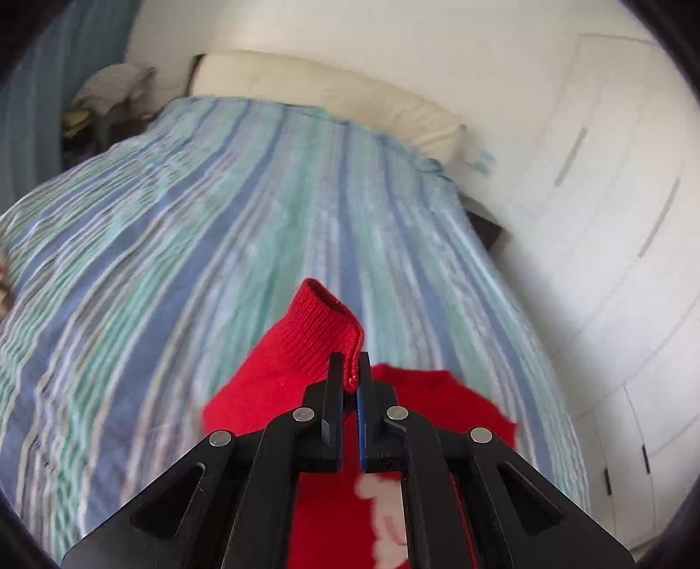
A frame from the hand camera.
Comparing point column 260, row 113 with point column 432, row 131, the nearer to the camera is point column 260, row 113.
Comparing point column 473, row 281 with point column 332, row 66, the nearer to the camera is point column 473, row 281.
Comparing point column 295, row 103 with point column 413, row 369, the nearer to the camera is point column 413, row 369.
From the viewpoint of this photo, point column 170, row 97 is 1.101 metres away.
